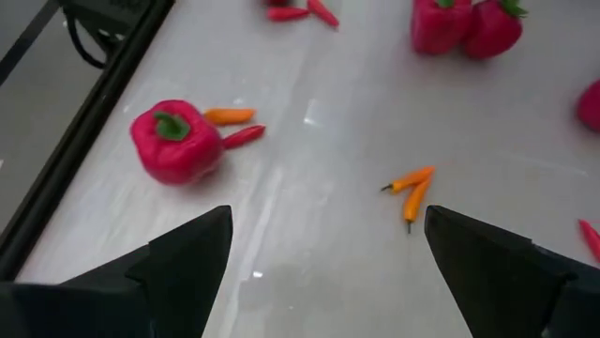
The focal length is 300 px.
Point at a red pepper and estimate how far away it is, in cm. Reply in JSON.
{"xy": [441, 22], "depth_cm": 33.9}
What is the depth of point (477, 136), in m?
0.360
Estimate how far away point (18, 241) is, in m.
0.284
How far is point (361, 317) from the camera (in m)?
0.290
